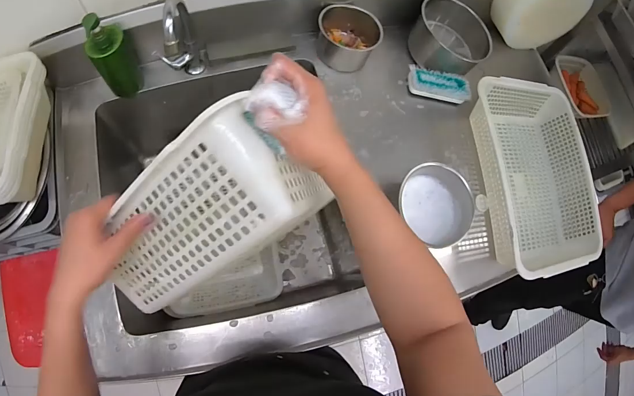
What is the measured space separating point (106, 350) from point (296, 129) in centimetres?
56.5

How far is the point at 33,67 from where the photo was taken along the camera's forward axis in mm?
458

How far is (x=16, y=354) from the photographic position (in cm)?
70.7

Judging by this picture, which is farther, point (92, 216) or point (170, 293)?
point (170, 293)

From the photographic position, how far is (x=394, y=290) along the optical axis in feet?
1.21

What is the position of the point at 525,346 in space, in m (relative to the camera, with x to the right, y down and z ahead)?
(1.226, 0.811, 1.627)

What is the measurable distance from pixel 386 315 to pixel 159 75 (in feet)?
2.17

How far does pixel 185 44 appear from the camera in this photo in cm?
63.3

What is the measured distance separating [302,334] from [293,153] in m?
0.42

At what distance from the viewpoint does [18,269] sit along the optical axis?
2.534 feet

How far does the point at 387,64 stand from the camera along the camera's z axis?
31.78 inches

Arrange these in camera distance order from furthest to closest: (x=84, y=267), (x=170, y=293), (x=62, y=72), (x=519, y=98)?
(x=519, y=98) → (x=62, y=72) → (x=170, y=293) → (x=84, y=267)

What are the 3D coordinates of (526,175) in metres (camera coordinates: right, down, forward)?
(0.542, -0.056, 0.791)

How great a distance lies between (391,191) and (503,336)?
1360mm

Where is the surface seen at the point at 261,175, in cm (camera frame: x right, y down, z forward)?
(-5.2, -2.2, 33.5)

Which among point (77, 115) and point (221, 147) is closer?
point (221, 147)

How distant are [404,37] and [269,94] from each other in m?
0.70

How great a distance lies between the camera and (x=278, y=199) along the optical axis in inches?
13.53

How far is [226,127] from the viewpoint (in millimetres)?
319

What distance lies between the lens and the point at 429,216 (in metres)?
0.65

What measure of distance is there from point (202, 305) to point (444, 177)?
0.67 m

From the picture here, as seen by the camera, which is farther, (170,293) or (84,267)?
(170,293)

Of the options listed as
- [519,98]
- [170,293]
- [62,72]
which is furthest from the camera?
[519,98]
